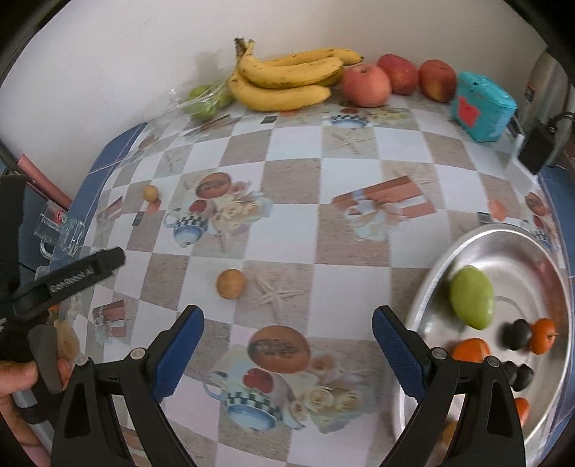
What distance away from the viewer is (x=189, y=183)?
0.266 m

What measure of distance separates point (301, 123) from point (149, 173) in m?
0.255

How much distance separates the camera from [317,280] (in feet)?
0.590

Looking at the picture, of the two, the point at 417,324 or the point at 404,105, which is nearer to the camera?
the point at 417,324

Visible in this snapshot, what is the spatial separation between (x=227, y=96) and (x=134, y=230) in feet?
0.884

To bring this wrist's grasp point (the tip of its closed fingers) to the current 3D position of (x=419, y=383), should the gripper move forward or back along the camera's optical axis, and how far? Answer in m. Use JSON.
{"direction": "back", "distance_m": 0.072}

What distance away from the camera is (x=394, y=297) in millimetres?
159

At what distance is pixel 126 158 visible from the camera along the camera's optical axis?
366 mm

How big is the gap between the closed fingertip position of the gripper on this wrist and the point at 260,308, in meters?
0.059

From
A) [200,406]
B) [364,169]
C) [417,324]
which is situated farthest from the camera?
[364,169]

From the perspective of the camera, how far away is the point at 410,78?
219 mm

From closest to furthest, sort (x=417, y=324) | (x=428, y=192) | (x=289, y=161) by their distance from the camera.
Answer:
(x=417, y=324) → (x=428, y=192) → (x=289, y=161)

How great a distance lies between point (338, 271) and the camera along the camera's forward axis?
0.179 m

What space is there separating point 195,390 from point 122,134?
0.707 m

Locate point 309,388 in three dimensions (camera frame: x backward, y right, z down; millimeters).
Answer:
(-145, 18, 109)

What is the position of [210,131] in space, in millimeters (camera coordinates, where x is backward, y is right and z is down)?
(-304, -121, -186)

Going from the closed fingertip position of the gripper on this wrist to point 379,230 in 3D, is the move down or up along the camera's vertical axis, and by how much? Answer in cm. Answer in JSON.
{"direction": "up", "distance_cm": 5.1}

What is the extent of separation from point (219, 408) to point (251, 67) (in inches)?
16.58

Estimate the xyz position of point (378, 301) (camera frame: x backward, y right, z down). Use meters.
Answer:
(-0.161, 0.073, 0.043)

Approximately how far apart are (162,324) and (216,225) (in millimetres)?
121

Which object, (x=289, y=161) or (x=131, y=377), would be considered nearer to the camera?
(x=131, y=377)

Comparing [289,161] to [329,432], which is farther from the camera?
[289,161]

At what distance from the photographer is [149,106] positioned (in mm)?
406

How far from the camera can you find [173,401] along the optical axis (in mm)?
158

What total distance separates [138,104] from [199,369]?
2.056ft

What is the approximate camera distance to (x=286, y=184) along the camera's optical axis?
225 millimetres

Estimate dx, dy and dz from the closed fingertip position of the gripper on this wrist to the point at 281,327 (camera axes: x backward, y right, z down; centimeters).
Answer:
(-4.1, -0.5, 2.9)
